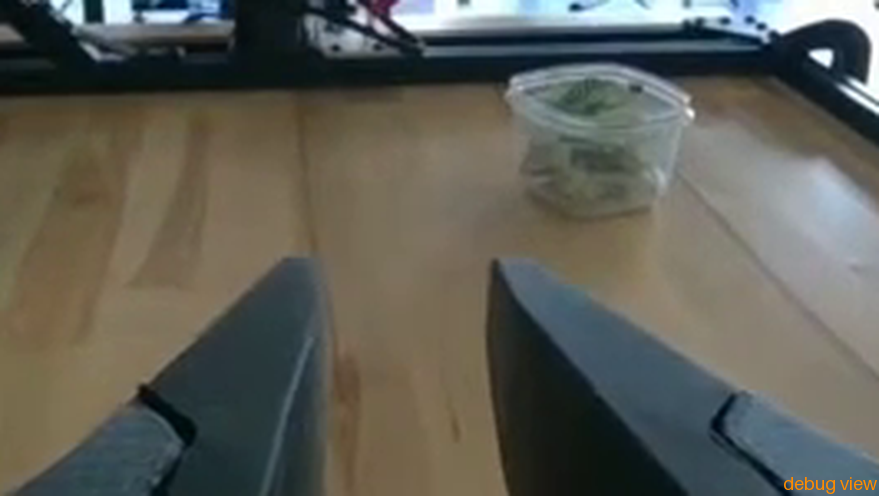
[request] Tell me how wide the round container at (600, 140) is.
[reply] 80mm
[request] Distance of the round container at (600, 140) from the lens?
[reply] 539mm
